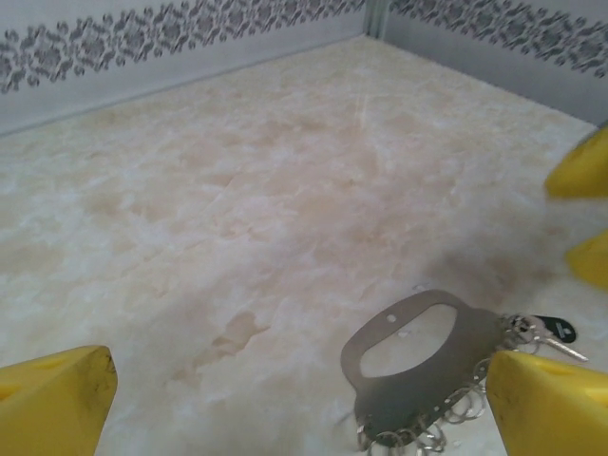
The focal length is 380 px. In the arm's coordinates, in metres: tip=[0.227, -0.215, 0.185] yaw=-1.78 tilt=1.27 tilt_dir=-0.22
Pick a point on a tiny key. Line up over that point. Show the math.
Tiny key: pixel (556, 330)
Going straight down, the gripper lands: below the image
Gap right in the image ≈ 0.215 m
Gap up in the image ≈ 0.119 m
Image right, in the arm's axes = (cos(yaw), sin(yaw)) = (cos(-1.78), sin(-1.78)) = (-0.208, -0.978)
Image up, in the arm's axes = (-sin(yaw), cos(yaw)) = (0.978, -0.208)
Move = gap right * image right + gap up * image up = 0.215 * (-0.208, -0.978) + 0.119 * (0.978, -0.208) = (0.072, -0.235) m
Goal = tip + move = (0.227, -0.215) + (0.072, -0.235) = (0.299, -0.450) m
Distance to move = sqrt(0.072^2 + (-0.235)^2) = 0.246 m
Lined up to begin with (within 0.02 m)? 0.246 >= 0.02, so no
